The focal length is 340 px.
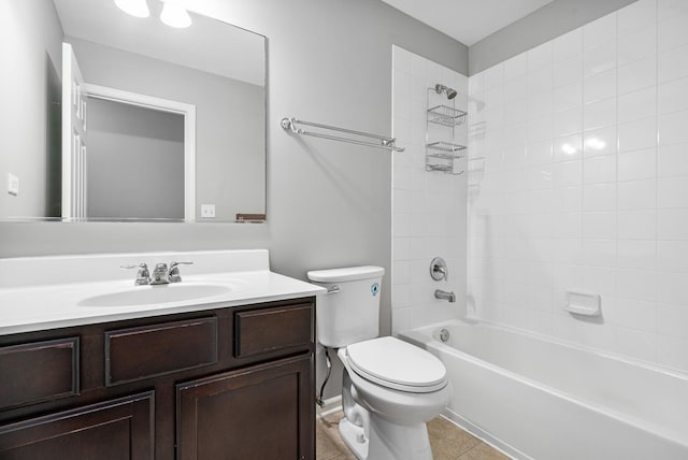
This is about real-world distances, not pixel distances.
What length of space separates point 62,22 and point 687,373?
2980 millimetres

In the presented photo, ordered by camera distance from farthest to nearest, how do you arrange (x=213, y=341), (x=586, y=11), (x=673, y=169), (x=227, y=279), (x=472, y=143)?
(x=472, y=143) > (x=586, y=11) > (x=673, y=169) > (x=227, y=279) > (x=213, y=341)

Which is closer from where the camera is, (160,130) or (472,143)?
(160,130)

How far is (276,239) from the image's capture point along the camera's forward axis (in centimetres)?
166

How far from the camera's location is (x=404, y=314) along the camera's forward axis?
85.3 inches

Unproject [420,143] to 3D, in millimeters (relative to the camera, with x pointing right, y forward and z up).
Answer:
(511, 2246, 575)

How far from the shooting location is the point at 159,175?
4.54 ft

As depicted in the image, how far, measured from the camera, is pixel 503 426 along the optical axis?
5.19ft

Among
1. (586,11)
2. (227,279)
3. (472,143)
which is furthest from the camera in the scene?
(472,143)

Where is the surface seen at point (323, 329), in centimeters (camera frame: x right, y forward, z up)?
(-10, 168, -49)

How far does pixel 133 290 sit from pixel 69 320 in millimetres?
386

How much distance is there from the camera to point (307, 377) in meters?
1.14

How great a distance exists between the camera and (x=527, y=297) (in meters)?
2.19

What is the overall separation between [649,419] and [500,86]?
2059 mm

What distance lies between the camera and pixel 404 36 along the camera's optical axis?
7.09 ft

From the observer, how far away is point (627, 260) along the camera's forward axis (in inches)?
69.5

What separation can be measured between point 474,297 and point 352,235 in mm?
1181

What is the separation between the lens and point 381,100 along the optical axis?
2064 mm

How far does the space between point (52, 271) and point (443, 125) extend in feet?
7.41

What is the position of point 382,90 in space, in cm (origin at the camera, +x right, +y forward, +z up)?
(23, 207, 85)

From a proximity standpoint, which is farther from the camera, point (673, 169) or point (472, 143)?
point (472, 143)

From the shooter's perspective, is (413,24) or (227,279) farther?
(413,24)

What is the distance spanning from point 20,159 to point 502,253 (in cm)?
252
